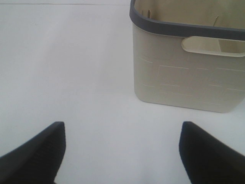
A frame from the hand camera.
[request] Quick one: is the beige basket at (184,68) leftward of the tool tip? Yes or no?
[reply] No
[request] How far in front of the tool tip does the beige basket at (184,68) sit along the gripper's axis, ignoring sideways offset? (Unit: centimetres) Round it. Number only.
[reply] 20
